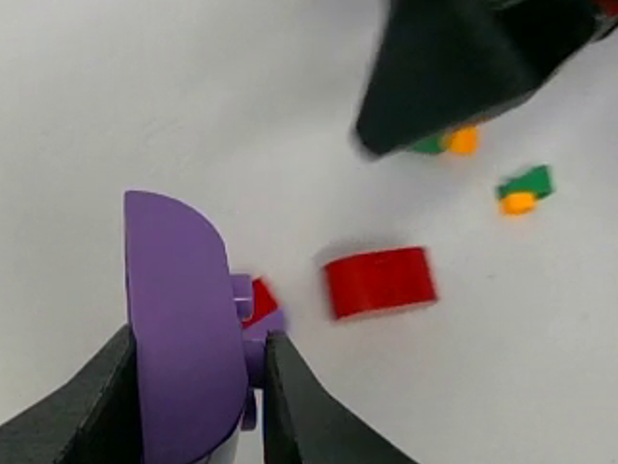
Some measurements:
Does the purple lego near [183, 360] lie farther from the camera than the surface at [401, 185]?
no

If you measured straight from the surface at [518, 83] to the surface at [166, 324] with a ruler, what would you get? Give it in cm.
Best guess: 18.8 centimeters.

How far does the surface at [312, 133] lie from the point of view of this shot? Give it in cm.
The surface at [312, 133] sits about 46.8 centimeters away.

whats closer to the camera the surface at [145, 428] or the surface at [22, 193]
Pretty sure it's the surface at [145, 428].

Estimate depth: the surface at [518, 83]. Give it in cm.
About 27.7 centimeters.

